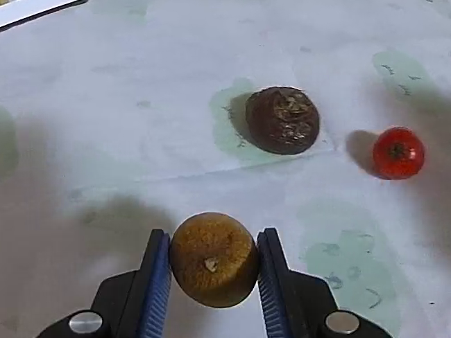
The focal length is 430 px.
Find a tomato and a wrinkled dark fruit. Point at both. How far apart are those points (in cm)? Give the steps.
Tomato: pixel (397, 152), depth: about 20.3 cm
Wrinkled dark fruit: pixel (282, 120), depth: about 21.2 cm
Gap in the image plane: about 6.1 cm
Depth gap = 21.2 - 20.3 = 0.9 cm
Total distance = sqrt(gap in the image plane^2 + depth gap^2) = sqrt(6.1^2 + 0.9^2) = 6.2 cm
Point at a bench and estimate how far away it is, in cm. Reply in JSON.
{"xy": [149, 64], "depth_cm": 26.7}
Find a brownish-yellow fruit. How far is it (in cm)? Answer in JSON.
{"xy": [213, 260], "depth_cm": 10.9}
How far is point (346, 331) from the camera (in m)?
0.072
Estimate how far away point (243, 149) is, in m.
0.221
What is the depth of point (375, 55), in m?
0.290
